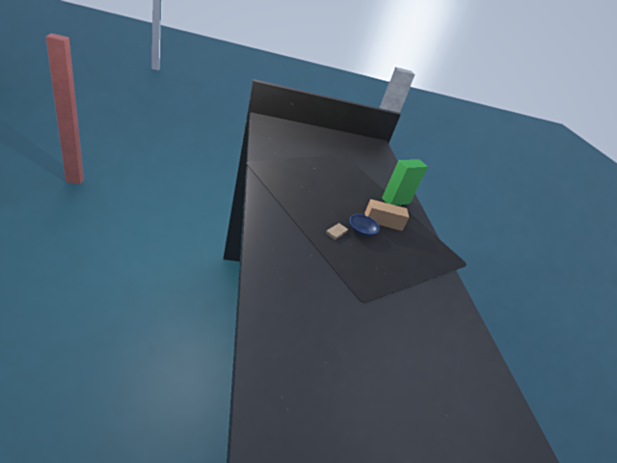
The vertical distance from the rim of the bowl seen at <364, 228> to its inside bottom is 0.8 inches.
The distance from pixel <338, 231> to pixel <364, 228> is 3.6 inches.
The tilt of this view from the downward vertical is 54 degrees.
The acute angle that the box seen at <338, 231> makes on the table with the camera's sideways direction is 51 degrees.
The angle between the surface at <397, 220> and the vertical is 1 degree.
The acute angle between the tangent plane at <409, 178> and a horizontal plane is 90 degrees.
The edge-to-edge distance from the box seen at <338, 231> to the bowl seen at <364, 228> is 0.4 inches.
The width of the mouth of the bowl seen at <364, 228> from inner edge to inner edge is 3.0 inches.
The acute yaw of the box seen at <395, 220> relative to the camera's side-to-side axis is 4 degrees.
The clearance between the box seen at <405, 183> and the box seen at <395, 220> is 2.8 inches.
